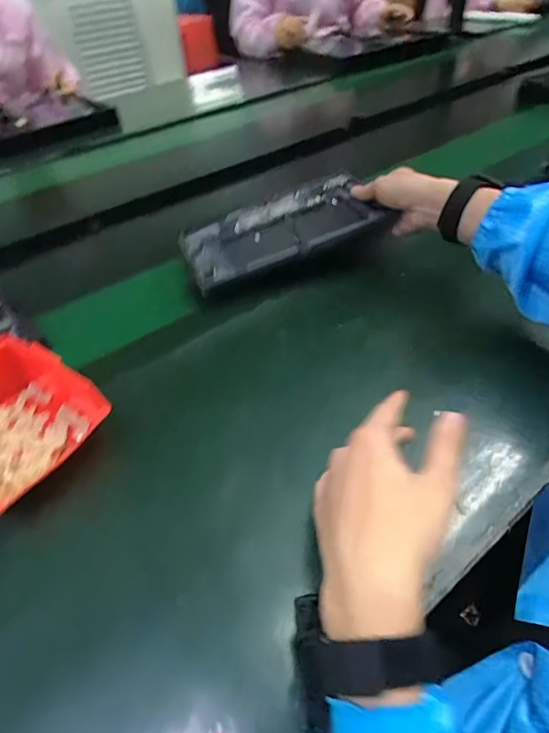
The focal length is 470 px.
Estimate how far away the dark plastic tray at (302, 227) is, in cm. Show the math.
Edges: (196, 288), (395, 213)
Physical size ≈ 28.5 cm
Size in pixels = √((395 - 196)² + (288 - 213)²) = 213 px
Depth = focal length · physical size / size in pixels = 470 · 28.5 / 213 = 62.9 cm
